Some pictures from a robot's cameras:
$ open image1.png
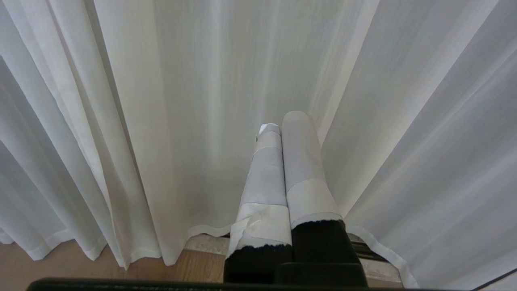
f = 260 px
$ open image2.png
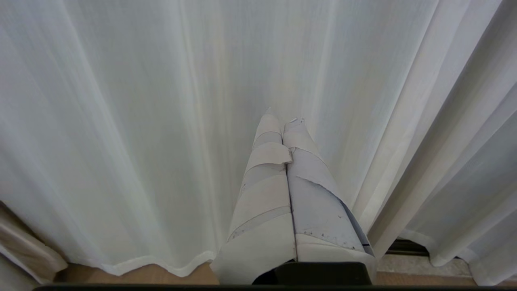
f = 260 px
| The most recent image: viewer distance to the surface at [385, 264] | 42.2 in. |
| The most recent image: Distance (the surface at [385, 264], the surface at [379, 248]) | 11.0 in. |
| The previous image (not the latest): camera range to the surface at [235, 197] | 32.6 in. |
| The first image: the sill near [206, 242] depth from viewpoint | 41.9 in. |
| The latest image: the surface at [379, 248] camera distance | 34.0 in. |
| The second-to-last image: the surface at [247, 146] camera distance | 25.8 in. |
